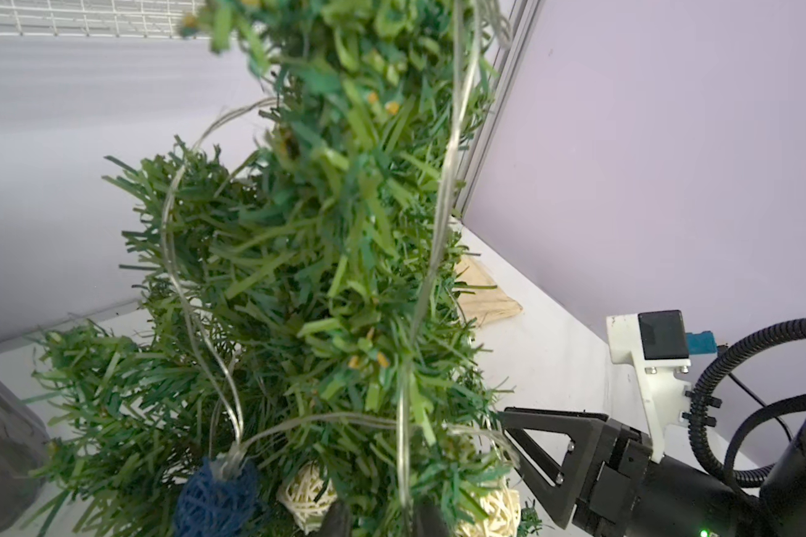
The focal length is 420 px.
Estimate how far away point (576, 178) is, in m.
0.66
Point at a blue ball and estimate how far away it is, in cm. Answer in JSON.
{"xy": [215, 505], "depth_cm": 13.4}
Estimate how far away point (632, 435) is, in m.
0.28
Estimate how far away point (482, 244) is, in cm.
74.7
